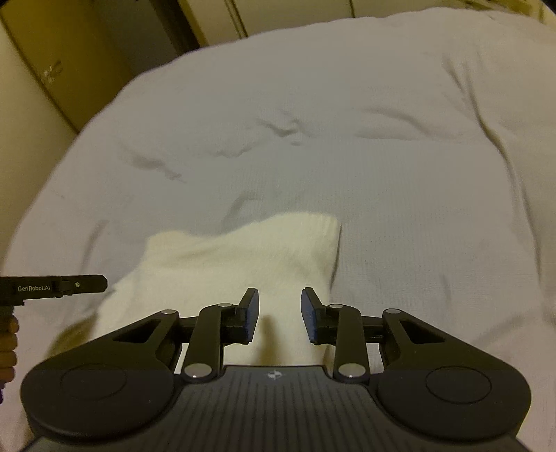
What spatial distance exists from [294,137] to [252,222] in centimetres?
12.1

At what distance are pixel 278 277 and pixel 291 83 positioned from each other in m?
0.324

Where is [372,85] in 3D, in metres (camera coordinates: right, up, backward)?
(0.139, 0.209, -0.302)

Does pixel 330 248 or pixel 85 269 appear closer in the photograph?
pixel 330 248

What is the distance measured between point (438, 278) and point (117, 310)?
280 millimetres

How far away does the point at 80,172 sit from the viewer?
0.473 meters

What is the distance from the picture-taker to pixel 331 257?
195mm

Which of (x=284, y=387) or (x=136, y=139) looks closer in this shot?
(x=284, y=387)

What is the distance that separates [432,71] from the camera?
28.7cm

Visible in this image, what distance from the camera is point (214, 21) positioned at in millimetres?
1252

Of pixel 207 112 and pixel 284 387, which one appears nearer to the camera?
pixel 284 387

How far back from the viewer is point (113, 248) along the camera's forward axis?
28.7 cm

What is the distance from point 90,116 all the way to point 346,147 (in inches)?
70.50

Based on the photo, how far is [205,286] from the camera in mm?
195

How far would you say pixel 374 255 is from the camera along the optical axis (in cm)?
18.8

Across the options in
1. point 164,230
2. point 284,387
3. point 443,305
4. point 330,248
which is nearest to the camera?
point 284,387

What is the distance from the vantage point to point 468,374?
43 millimetres

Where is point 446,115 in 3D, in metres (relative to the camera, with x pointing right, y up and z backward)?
(0.206, 0.141, -0.235)

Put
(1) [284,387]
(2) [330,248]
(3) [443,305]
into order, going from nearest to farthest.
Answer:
(1) [284,387] < (3) [443,305] < (2) [330,248]

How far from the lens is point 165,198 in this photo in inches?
11.81

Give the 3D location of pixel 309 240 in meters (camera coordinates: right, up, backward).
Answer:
(0.027, -0.006, -0.201)

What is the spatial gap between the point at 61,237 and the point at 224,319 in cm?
46.6

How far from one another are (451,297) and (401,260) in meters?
0.050
